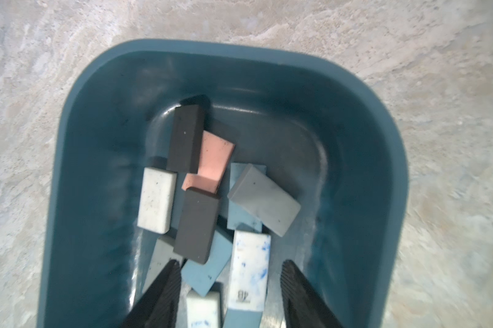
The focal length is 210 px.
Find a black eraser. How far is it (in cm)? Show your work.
Location: (188, 139)
Edge pixels: (170, 136), (202, 140)
Apparent span = sqrt((202 - 170)^2 + (140 - 136)^2) = 32 px
True span: about 2.4 cm
Distance = focal length * true span / apparent span = 210 * 2.4 / 32 = 15.8 cm
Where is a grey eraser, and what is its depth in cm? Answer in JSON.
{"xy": [263, 207], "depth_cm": 13.3}
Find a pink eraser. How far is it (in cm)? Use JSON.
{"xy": [215, 158], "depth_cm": 14.8}
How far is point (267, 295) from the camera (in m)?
0.15
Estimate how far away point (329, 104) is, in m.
0.10
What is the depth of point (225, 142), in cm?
14.6
